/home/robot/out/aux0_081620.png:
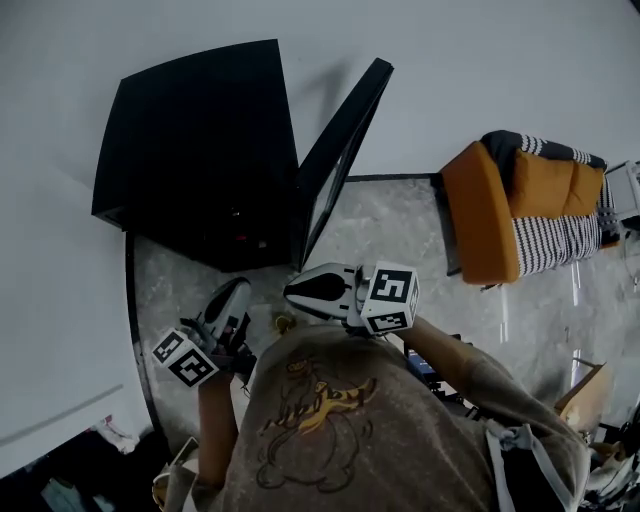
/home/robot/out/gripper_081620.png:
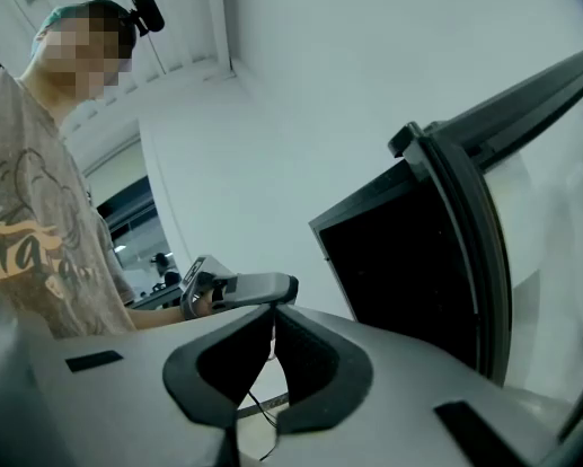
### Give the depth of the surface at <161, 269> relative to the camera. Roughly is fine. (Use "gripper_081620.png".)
1.19m

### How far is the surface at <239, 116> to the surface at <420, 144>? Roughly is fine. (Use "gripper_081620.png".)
1.43m

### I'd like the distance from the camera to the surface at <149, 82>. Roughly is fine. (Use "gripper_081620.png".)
0.92m

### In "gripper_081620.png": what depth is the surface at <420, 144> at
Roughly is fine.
0.09m

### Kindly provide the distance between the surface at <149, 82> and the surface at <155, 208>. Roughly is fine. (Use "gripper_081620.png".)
1.24m

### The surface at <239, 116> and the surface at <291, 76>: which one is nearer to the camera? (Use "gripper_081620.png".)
The surface at <291, 76>

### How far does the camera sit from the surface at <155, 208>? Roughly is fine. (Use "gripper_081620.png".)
1.20m

